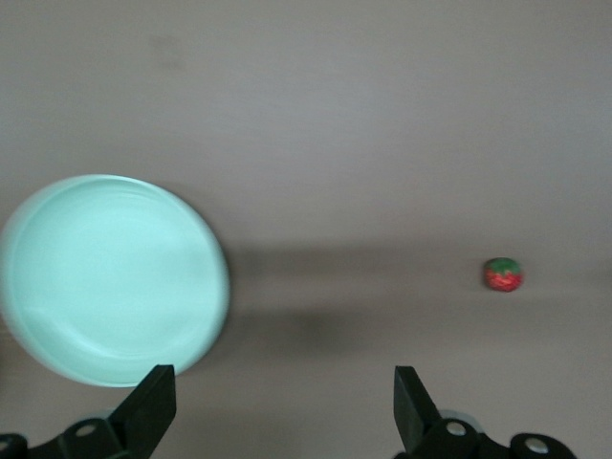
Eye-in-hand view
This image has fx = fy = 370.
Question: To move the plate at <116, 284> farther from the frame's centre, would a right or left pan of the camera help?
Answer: right

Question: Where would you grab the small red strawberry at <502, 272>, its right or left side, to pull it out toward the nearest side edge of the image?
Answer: right

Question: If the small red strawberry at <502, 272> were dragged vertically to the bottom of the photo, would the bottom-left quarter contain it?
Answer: no

